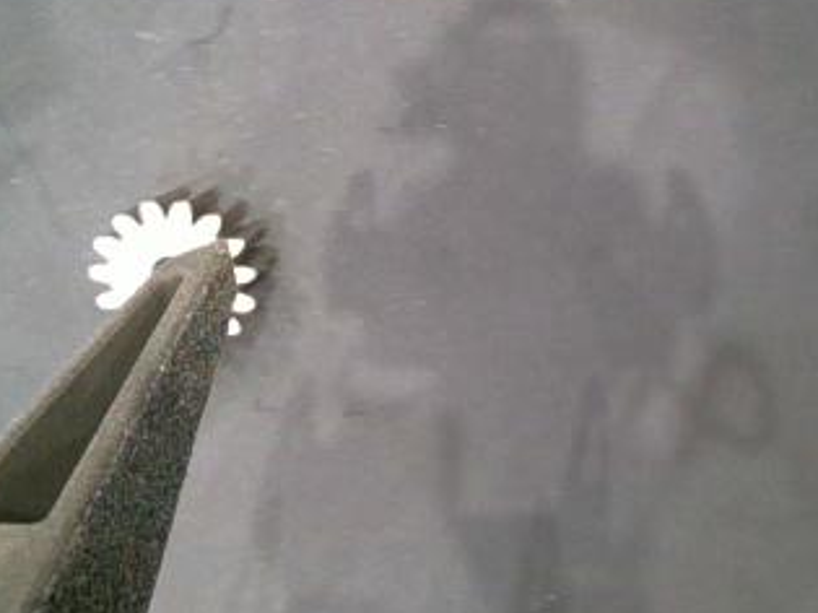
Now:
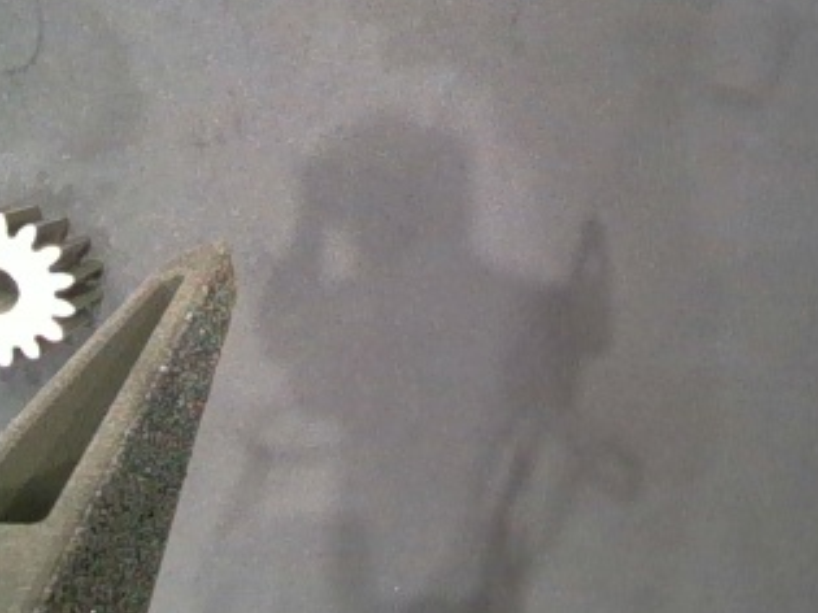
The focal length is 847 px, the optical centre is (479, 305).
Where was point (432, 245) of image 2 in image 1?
[627, 249]
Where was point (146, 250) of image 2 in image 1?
[320, 234]
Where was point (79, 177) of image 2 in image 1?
[258, 159]
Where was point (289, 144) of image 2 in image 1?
[482, 132]
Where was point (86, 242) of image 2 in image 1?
[262, 227]
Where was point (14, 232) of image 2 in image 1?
[196, 219]
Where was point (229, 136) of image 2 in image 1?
[419, 121]
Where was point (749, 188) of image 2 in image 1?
out of view
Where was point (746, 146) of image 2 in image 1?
out of view
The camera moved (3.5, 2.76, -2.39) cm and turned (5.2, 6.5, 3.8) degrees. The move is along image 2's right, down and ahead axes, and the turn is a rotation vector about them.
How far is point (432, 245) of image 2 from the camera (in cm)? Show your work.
Match in image 1: (627, 249)
Lens distortion: small
Corrected for the turn = (627, 249) rotated by (-5.2, -6.5, -3.8) degrees = (528, 320)
Disparity in x = 528 - 432 = 96 px
Pixels from centre = 528 - 479 = 49 px
Depth = (focal length * move right - pixels from centre * move ahead) / disparity = (847 * 3.5 - 49 * (-2.39)) / 96 = (2964.5 - (-117.11)) / 96 = 3081.61 / 96 = 32.1 cm
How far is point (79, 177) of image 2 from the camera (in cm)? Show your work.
Match in image 1: (258, 159)
Lens distortion: small
Corrected for the turn = (258, 159) rotated by (-5.2, -6.5, -3.8) degrees = (148, 252)
Disparity in y = 252 - 177 = 75 px
Pixels from centre = 252 - 305 = -53 px
Depth = (focal length * move down - pixels from centre * move ahead) / disparity = (847 * 2.76 - (-53) * (-2.39)) / 75 = (2337.72 - 126.67) / 75 = 2211.05 / 75 = 29.5 cm
